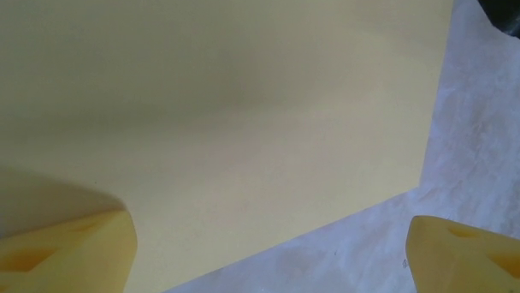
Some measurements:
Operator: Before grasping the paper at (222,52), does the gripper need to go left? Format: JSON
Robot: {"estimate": true}
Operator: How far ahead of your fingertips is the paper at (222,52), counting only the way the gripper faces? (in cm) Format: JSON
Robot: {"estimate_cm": 2.7}
